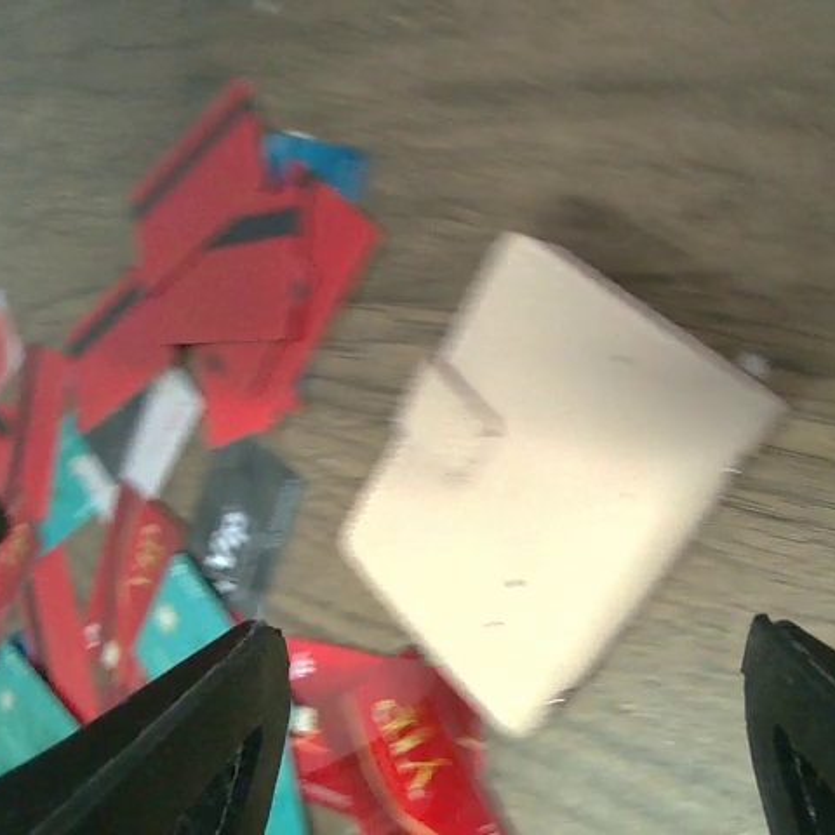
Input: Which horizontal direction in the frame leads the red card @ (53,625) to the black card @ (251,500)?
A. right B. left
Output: A
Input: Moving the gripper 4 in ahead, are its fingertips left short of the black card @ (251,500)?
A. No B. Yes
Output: B
